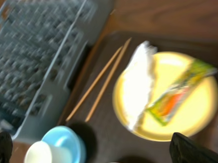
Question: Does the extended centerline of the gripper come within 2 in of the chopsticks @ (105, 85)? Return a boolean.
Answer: False

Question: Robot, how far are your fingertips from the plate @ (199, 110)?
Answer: 277 mm.

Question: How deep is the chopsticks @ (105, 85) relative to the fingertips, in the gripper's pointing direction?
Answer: 299 mm.

